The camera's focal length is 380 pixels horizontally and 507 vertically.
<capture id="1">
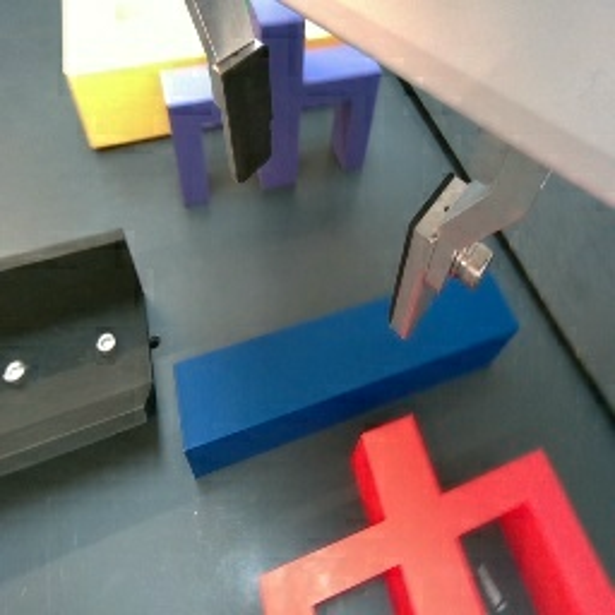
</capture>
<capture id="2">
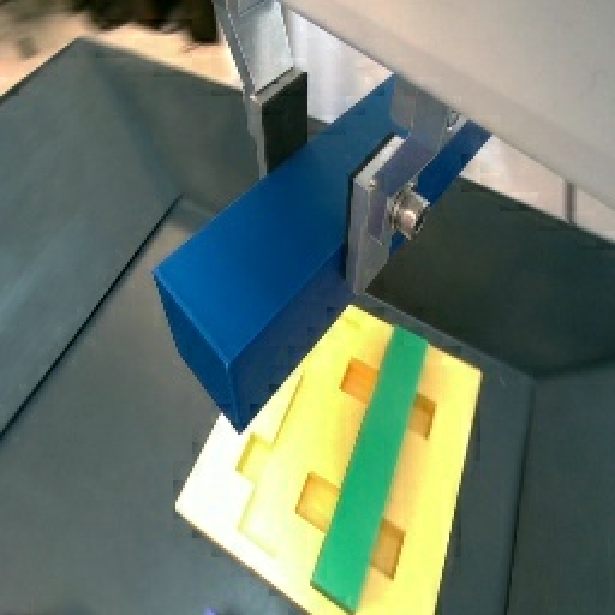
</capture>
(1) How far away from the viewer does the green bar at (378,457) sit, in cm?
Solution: 33.1 cm
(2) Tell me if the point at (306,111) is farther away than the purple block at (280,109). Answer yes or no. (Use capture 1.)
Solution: yes
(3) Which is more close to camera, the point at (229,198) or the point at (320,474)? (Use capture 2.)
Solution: the point at (320,474)
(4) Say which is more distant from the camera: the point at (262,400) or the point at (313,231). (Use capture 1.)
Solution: the point at (313,231)
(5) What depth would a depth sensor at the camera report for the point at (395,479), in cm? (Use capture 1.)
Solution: 18.7 cm
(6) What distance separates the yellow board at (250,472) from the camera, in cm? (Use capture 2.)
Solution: 36.9 cm
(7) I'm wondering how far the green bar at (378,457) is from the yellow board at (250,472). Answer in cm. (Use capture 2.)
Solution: 12.5 cm
